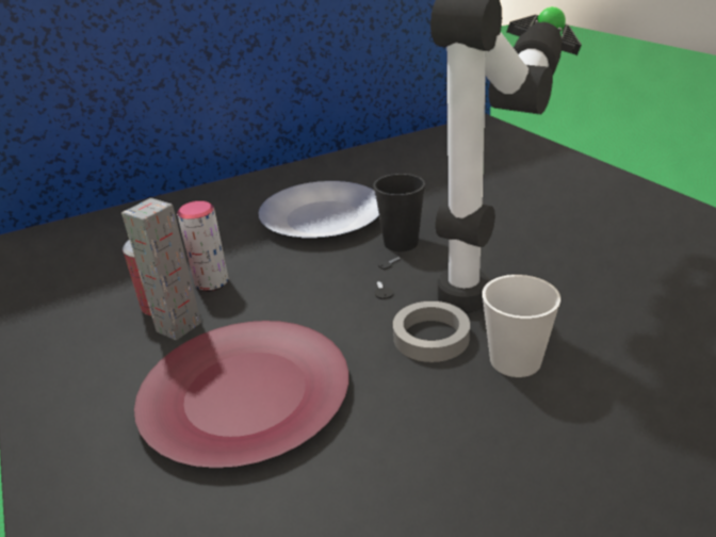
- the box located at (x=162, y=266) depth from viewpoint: 83.5 cm
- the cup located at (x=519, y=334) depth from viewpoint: 73.1 cm
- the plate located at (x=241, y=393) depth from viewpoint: 78.3 cm
